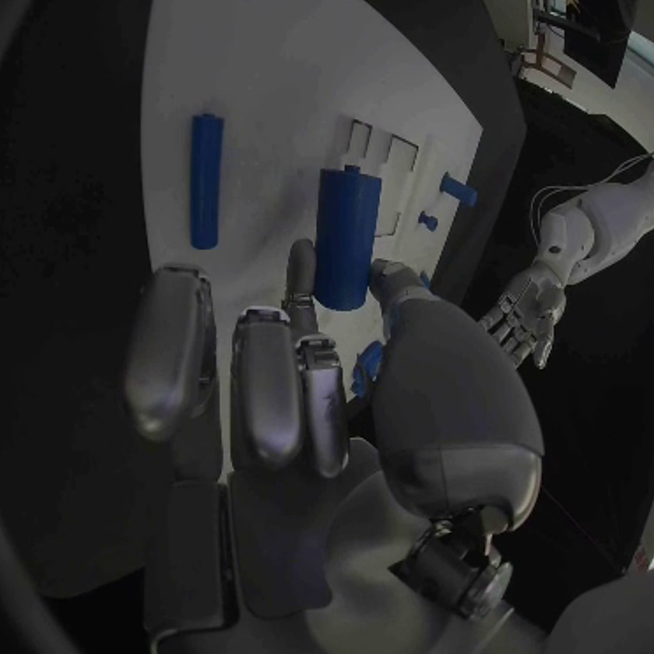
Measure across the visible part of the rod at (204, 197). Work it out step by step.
Physical span ≈ 5.0 cm
Edge pixels: (203, 248), (207, 115)
Span in the image = sqrt((207 - 203)^2 + (248 - 115)^2) = 133 px
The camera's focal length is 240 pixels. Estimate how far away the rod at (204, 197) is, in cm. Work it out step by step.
Distance = focal length * physical span / span in the image = 240 * 5.0 / 133 = 9.0 cm
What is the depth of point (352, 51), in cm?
11.7
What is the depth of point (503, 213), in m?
0.655
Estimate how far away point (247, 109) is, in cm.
9.7
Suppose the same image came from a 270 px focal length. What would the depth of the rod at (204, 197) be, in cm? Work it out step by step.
Distance = focal length * physical span / span in the image = 270 * 5.0 / 133 = 10.2 cm
